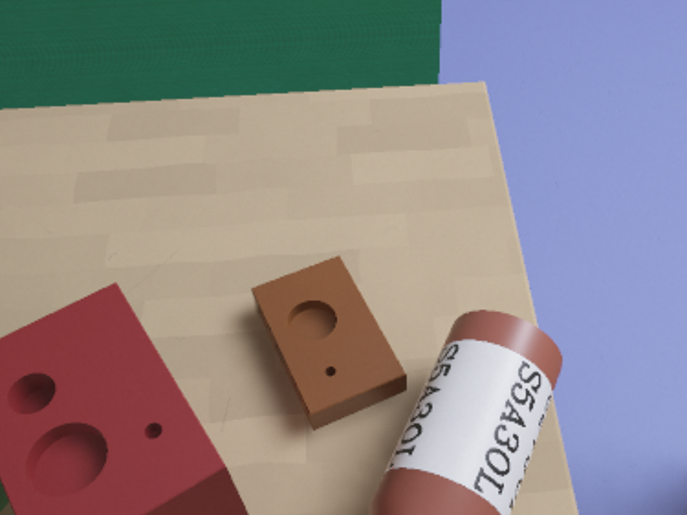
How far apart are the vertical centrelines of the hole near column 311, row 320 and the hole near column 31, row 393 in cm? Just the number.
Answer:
10.4
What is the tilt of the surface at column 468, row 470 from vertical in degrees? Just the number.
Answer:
75
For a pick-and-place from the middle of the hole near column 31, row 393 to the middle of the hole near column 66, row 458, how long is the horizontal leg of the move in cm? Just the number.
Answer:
2.8
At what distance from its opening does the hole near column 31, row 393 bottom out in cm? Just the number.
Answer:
1.0
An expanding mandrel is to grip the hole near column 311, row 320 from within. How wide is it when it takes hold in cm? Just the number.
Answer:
2.1
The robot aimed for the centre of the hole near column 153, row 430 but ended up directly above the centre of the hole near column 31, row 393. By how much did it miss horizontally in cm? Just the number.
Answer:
4.3
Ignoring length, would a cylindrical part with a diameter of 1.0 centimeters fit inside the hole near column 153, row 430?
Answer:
no
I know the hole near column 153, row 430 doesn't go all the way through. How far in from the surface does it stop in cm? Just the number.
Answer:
0.5
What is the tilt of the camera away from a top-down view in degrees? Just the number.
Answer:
39
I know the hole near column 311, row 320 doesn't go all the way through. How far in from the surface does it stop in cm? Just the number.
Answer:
0.6
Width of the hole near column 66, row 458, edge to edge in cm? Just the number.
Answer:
2.4
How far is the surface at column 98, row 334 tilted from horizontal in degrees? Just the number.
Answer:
0
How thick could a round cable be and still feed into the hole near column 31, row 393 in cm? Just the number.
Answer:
1.5
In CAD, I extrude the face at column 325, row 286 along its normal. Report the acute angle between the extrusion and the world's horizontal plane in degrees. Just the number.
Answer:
90
